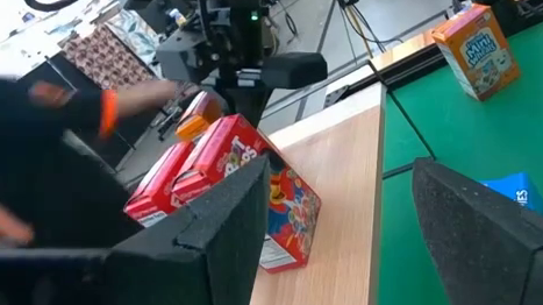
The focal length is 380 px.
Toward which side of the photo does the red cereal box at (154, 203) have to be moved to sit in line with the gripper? right
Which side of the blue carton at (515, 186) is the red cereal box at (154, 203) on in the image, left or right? left
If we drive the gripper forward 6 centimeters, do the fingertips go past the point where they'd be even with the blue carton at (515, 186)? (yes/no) no
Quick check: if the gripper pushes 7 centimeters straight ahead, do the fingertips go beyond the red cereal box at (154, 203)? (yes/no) no
